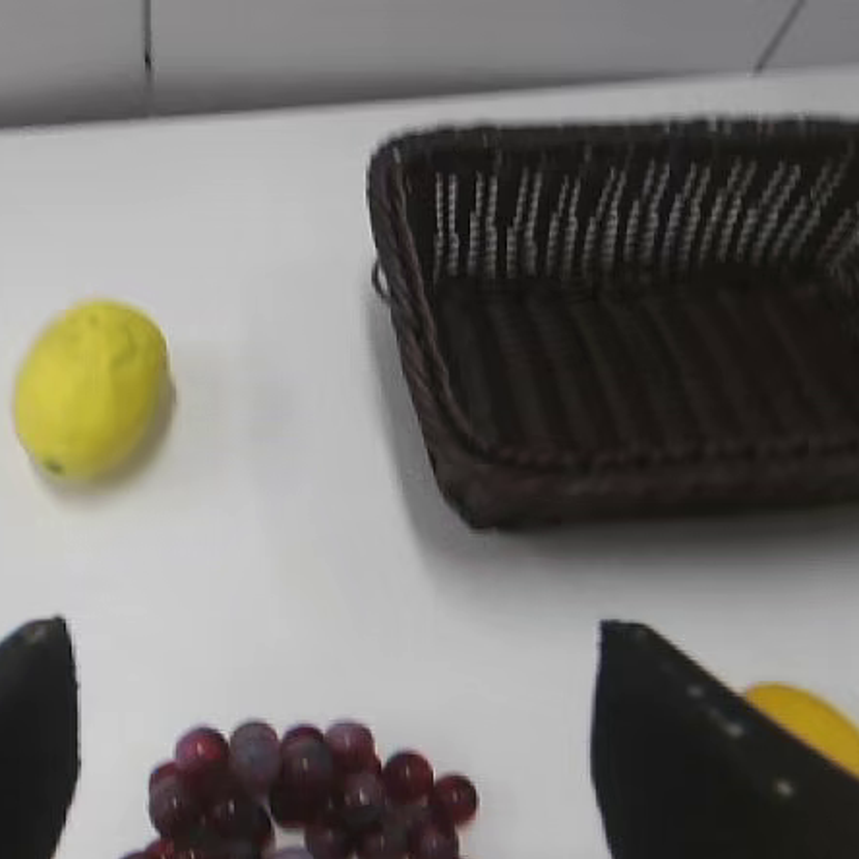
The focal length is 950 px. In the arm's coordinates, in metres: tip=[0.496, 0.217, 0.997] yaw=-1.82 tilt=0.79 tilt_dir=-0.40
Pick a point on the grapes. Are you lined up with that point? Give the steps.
Grapes: at (314, 834)
Spot straight below the gripper: (232, 791)
Error right in the image ≈ 0.026 m
Error up in the image ≈ -0.011 m
Image right, in the arm's axes = (cos(yaw), sin(yaw)) = (cos(-1.82), sin(-1.82)) = (-0.247, -0.969)
Image up, in the arm's axes = (-sin(yaw), cos(yaw)) = (0.969, -0.247)
Move = error right * image right + error up * image up = 0.026 * (-0.247, -0.969) + (-0.011) * (0.969, -0.247) = (-0.017, -0.022) m
New position = tip + move = (0.496, 0.217) + (-0.017, -0.022) = (0.479, 0.195) m
Distance to move = sqrt((-0.017)^2 + (-0.022)^2) = 0.028 m
Lined up (within 0.02 m)? 0.028 >= 0.02, so no
